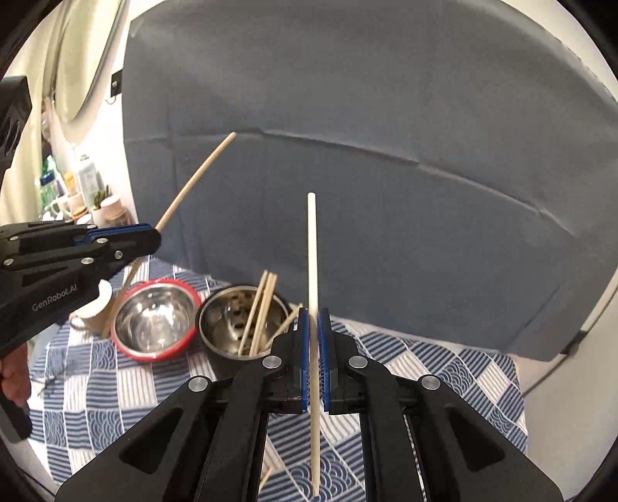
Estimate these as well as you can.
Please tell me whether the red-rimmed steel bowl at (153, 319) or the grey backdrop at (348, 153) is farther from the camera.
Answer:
the red-rimmed steel bowl
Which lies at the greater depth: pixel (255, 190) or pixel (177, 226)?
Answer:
pixel (177, 226)
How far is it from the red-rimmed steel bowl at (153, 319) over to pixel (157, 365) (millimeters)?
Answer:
roughly 93 mm
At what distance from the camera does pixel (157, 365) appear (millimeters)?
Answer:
roughly 314 mm
